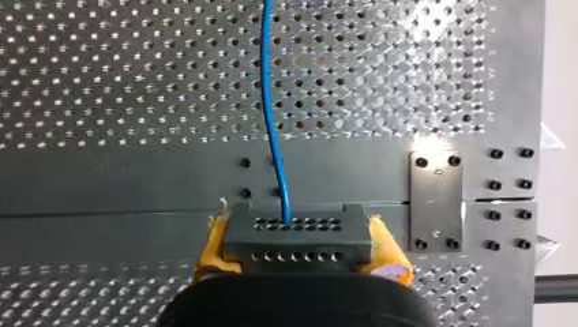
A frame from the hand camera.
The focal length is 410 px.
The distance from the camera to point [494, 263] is 40.9 centimetres.
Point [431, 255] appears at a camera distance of 40.8 centimetres.
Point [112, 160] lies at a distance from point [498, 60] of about 38.1 centimetres.
